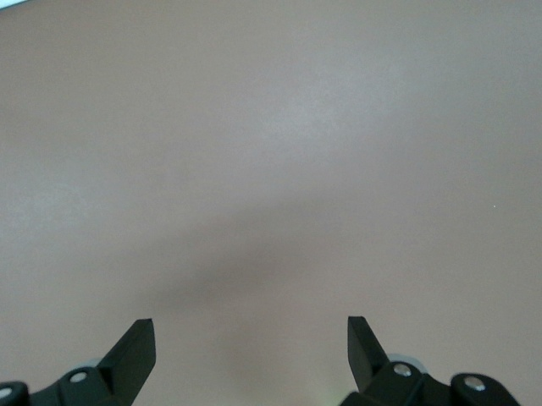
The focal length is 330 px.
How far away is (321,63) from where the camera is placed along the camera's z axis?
1.895ft

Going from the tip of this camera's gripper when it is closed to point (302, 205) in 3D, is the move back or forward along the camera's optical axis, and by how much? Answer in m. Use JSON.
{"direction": "forward", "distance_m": 0.450}

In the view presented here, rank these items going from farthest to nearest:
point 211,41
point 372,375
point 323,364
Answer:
point 323,364, point 211,41, point 372,375

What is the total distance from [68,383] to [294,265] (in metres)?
0.541

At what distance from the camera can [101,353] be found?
25.97 inches

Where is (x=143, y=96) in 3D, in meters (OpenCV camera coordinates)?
(-0.235, -0.195, 0.592)

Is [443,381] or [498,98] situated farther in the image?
[443,381]

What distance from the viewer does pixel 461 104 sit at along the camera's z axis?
581 mm

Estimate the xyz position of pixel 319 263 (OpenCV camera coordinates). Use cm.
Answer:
(8.9, 11.4, 62.9)

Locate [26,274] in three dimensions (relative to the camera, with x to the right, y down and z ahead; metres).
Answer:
(-0.486, 0.139, 0.640)

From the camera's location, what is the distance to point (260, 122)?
0.595 m

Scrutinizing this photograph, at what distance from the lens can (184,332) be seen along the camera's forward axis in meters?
0.653

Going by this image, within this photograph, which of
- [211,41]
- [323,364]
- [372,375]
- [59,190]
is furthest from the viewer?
[323,364]

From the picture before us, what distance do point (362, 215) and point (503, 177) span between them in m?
0.267

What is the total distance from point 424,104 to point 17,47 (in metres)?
0.737

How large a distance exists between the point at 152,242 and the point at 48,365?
34.6 centimetres

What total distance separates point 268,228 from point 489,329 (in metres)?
0.478

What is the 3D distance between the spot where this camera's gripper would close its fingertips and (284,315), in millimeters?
507

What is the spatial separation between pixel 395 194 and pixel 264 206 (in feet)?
0.804

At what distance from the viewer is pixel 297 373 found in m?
0.661

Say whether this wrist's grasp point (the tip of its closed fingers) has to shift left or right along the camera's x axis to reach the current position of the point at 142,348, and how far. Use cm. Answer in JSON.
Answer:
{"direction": "left", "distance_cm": 4.4}

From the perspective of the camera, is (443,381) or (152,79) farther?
(443,381)

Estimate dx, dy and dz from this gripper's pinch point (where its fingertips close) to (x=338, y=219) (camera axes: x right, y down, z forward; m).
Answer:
(0.133, -0.031, 0.452)

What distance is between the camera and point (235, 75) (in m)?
0.584

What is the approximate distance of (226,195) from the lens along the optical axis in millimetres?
614

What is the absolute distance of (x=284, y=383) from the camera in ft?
2.181

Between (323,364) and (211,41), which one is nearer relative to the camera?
(211,41)
